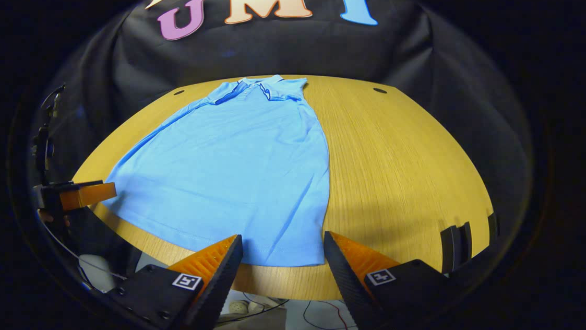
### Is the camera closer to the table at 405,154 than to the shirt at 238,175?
no

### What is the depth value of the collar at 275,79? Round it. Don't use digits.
twenty inches

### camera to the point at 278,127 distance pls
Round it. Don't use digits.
eleven inches

